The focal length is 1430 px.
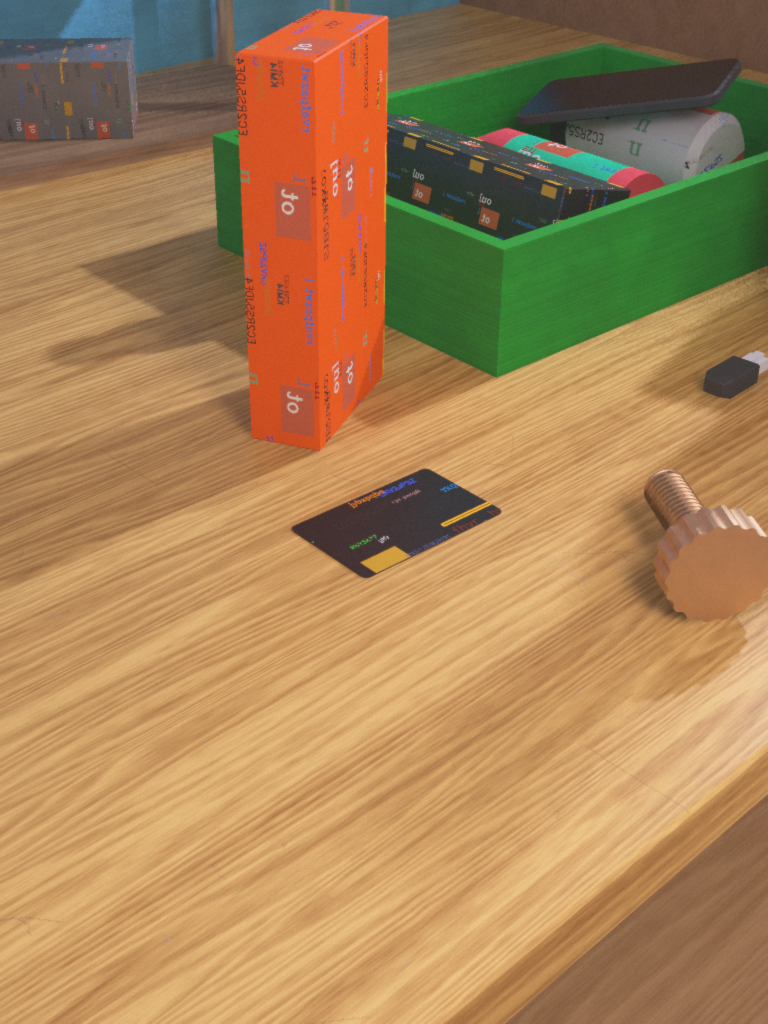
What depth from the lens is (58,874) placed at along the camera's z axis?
47.3 centimetres

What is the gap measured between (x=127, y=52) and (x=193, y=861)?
2.611ft

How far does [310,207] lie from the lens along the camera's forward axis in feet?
2.13

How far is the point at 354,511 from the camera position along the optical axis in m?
0.67

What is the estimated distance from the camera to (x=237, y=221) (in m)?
0.93

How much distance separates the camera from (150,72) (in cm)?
132.2

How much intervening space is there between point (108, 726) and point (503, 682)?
153 mm

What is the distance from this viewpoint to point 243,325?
0.85 meters

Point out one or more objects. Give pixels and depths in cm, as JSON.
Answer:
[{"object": "box", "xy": [313, 221], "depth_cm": 65.4}, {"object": "phone", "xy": [631, 92], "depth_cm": 98.7}]

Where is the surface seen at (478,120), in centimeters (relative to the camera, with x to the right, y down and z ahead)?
(7.0, -29.1, 105.9)

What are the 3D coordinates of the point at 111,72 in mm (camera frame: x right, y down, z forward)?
(-208, -335, 1086)

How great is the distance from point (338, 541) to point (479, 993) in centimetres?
25.4

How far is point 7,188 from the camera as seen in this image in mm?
1043

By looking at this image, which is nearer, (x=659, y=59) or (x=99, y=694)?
(x=99, y=694)

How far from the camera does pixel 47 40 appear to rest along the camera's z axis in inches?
44.61

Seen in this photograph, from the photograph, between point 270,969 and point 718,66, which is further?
point 718,66

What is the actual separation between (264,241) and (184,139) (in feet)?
1.60

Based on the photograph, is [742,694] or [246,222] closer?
[742,694]
